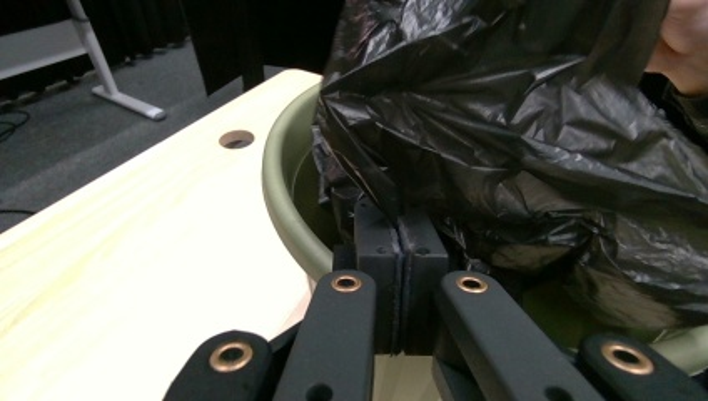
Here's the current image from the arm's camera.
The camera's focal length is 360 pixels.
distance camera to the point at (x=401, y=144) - 3.7 in
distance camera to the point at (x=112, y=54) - 82.7 in
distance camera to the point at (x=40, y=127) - 64.8 in
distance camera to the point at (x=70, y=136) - 63.2 in
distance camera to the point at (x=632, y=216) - 3.7 in
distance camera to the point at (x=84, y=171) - 56.3 in
